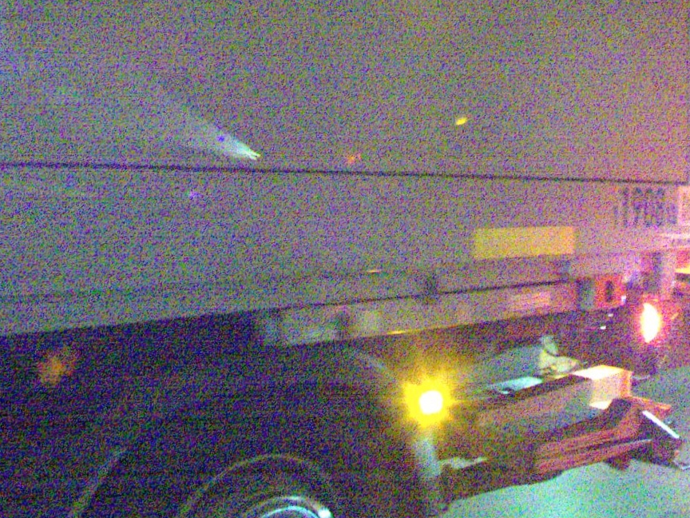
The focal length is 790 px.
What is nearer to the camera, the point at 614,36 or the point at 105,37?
the point at 105,37

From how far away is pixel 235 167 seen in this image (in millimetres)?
1925

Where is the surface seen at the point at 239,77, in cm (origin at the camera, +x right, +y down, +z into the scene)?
(-25, -42, 192)

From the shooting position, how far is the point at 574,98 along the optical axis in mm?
2693

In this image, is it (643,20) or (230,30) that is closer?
(230,30)

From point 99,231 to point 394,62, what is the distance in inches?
36.6

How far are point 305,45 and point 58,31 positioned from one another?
0.61 meters

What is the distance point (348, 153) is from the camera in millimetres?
2150

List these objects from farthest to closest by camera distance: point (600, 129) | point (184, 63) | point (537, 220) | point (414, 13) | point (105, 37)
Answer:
1. point (600, 129)
2. point (537, 220)
3. point (414, 13)
4. point (184, 63)
5. point (105, 37)

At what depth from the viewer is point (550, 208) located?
2.62m

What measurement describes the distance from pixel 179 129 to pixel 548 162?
1294 mm

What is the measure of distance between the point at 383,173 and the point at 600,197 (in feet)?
3.28

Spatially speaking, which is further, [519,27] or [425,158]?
[519,27]

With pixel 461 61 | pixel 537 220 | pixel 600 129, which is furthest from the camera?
pixel 600 129

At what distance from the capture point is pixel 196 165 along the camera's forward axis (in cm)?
190

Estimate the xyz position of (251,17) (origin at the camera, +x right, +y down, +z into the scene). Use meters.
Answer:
(-0.23, -0.58, 1.96)

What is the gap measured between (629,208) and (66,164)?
2.02 m

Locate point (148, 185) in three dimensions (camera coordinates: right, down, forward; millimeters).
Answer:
(-434, -162, 1827)

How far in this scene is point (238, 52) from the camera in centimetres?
193

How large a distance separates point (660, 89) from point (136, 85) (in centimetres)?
208

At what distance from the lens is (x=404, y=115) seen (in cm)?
224

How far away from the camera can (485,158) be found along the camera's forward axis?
2.44 meters

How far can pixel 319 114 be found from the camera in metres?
2.11
